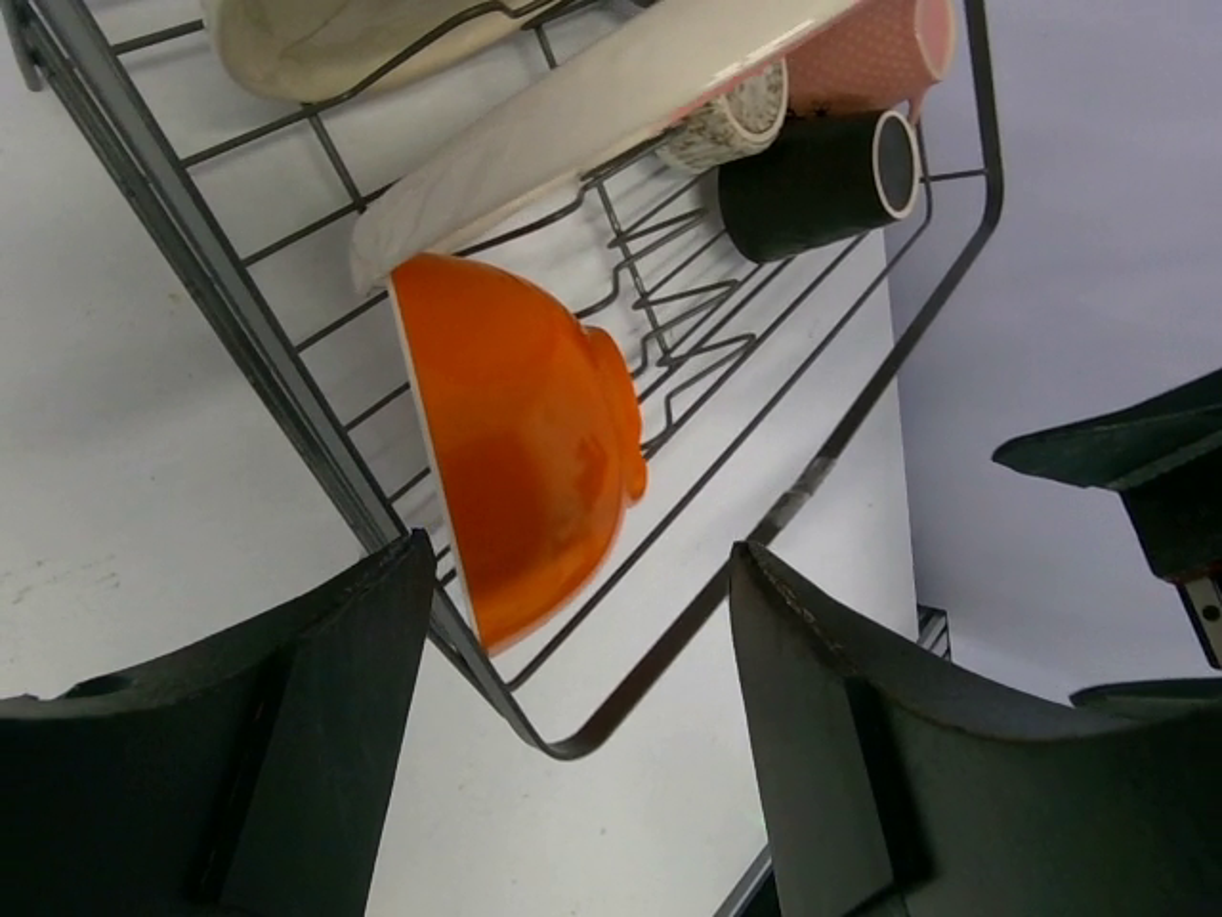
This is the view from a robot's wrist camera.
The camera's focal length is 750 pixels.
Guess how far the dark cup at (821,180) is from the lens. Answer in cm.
34.6 centimeters
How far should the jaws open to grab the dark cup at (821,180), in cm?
6.0 centimeters
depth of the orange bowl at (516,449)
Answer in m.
0.172 meters
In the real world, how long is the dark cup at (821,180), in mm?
97 millimeters
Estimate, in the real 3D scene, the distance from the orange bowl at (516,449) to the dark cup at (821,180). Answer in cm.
24.8 centimeters
